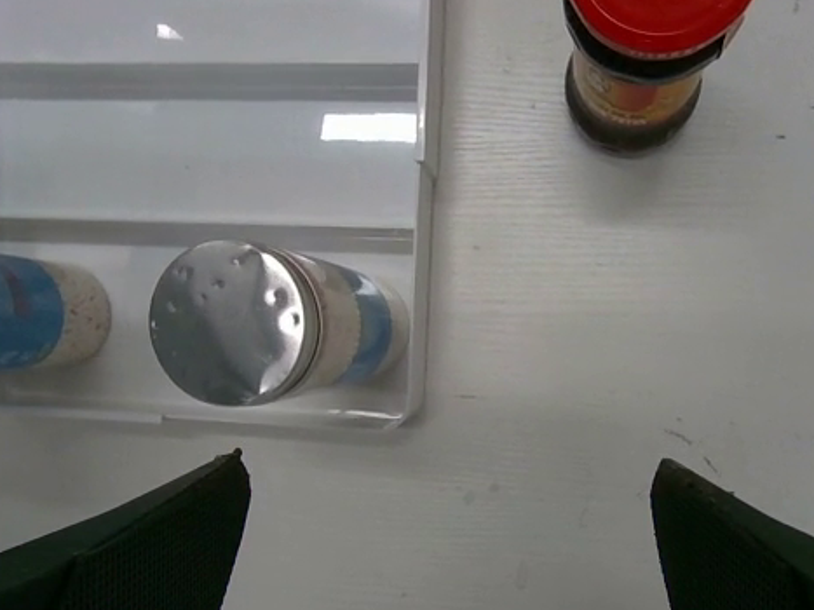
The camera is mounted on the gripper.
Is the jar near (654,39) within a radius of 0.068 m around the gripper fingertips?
Nope.

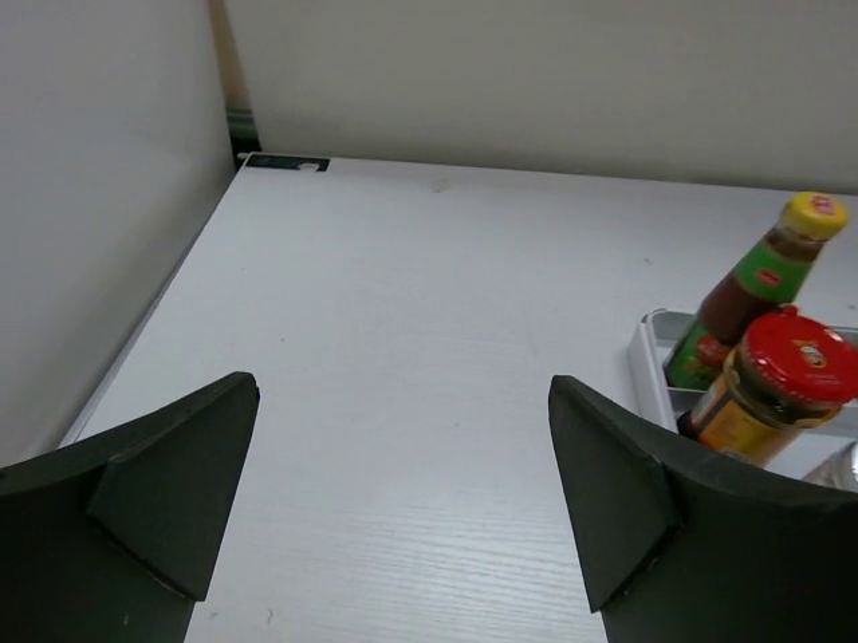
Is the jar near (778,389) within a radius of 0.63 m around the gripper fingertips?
Yep.

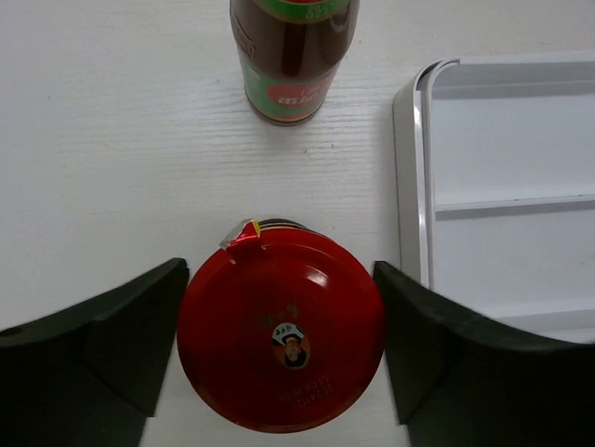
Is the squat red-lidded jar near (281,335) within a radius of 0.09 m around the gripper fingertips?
Yep.

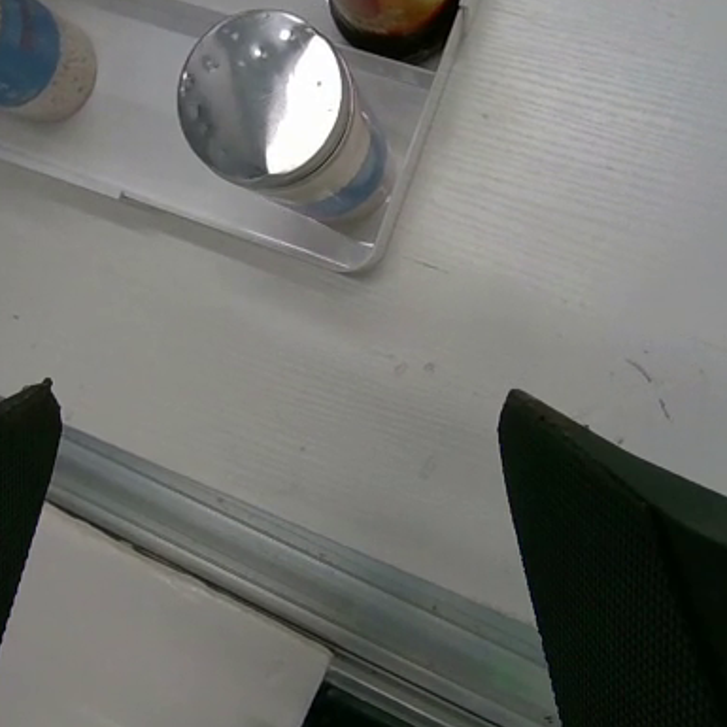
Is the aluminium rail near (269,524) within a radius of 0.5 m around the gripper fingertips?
Yep.

